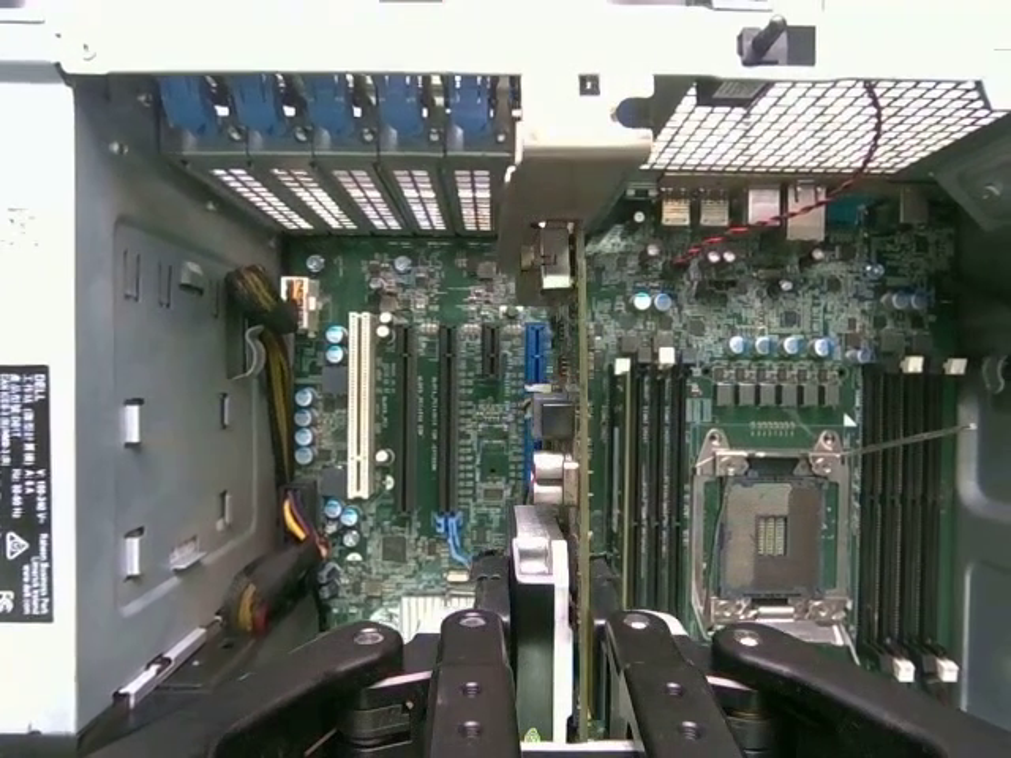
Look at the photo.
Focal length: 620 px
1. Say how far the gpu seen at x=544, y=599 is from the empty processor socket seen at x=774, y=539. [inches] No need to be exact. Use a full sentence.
distance from the gpu to the empty processor socket is roughly 9 inches
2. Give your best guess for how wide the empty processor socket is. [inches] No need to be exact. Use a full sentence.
The width across the empty processor socket works out to 2 inches.
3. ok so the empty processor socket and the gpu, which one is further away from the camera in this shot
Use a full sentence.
Between the empty processor socket and the gpu, the more distant from the lens is the empty processor socket.
